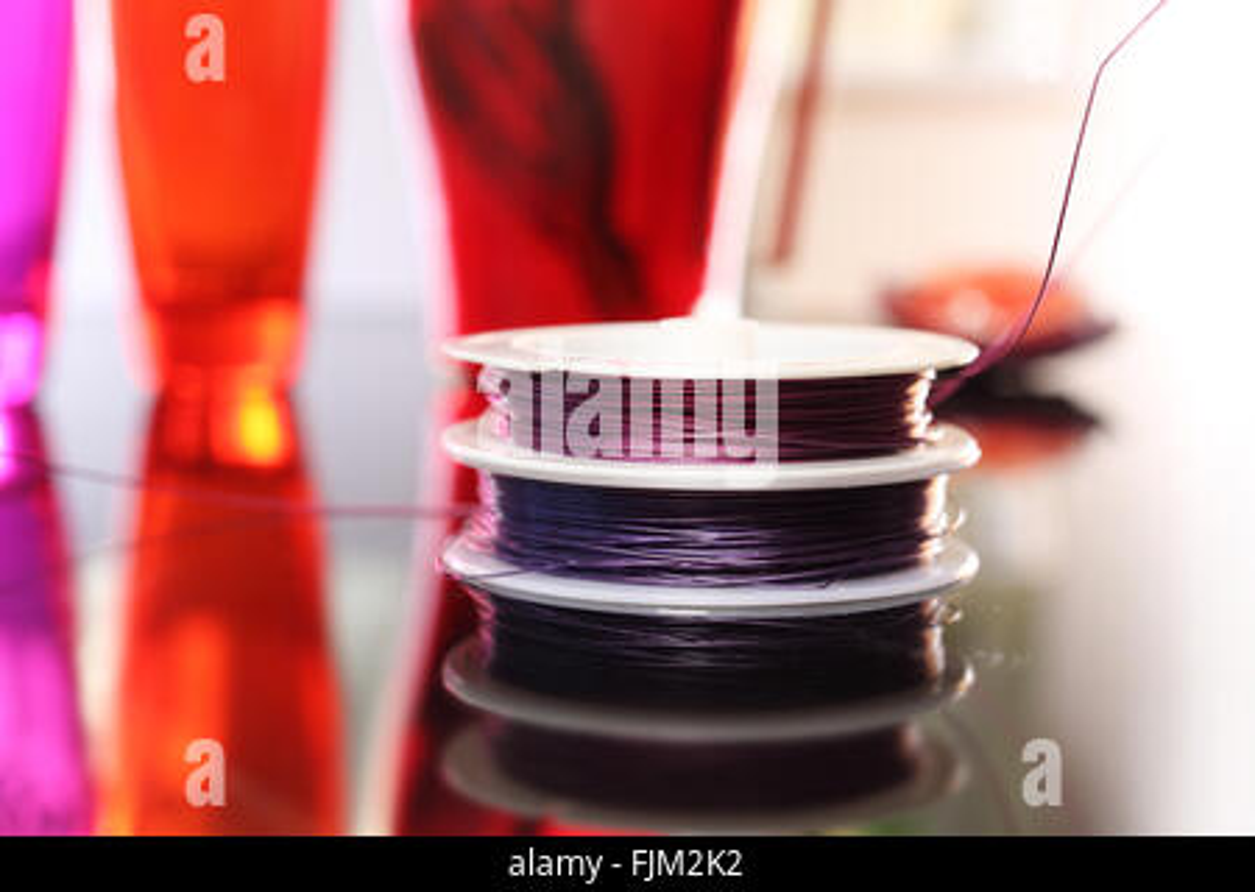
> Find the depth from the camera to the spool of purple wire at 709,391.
Somewhere near 306 mm.
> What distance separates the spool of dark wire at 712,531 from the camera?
The camera is 300 mm from the spool of dark wire at 712,531.
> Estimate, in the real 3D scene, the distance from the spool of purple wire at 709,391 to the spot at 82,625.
They're about 69 mm apart.
